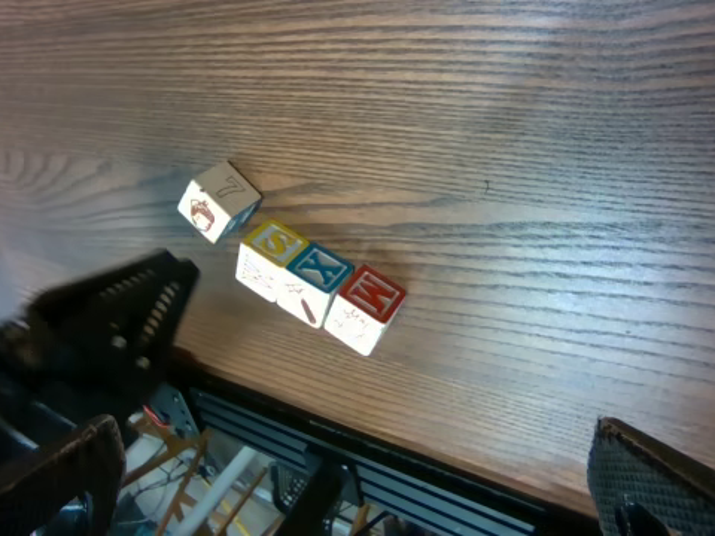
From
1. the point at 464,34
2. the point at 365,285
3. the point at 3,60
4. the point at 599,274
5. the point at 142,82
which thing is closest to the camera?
the point at 464,34

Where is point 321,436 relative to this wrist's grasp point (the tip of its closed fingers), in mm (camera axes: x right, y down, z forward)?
(-27, 95, 276)

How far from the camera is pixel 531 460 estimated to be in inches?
11.47

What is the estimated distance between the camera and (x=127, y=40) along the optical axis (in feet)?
0.879

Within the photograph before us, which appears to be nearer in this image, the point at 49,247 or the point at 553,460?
the point at 553,460

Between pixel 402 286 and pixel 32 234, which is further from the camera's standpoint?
pixel 32 234

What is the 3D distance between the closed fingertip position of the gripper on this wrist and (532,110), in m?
0.146

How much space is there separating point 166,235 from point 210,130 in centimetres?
11.5

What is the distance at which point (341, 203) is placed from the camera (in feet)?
0.837

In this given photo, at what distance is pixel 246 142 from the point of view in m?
0.265

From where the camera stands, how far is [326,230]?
27.2cm

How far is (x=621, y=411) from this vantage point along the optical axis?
239 mm

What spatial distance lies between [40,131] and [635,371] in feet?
1.398

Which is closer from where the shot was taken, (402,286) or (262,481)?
(402,286)

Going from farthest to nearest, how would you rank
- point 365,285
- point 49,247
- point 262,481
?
point 262,481 → point 49,247 → point 365,285

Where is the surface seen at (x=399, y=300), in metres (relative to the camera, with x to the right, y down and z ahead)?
(0.023, 0.017, 0.261)

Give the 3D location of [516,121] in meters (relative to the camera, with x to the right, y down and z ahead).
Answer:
(0.062, -0.058, 0.189)

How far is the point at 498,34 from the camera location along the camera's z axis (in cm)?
17.5

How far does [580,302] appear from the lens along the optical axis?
0.218 metres

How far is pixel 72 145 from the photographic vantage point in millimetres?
353

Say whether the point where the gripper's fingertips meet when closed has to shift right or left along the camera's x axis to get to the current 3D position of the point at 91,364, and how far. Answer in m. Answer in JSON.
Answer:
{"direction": "left", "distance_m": 0.136}

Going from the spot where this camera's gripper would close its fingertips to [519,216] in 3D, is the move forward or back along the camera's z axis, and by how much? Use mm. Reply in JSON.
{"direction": "forward", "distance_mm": 115}

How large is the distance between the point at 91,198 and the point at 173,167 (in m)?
0.119

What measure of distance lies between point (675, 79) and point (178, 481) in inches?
119.39

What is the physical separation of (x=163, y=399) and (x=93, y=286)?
22.9cm

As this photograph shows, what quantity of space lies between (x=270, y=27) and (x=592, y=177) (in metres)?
0.154

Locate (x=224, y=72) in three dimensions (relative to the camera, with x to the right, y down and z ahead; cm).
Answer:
(-6.8, -10.1, 24.6)
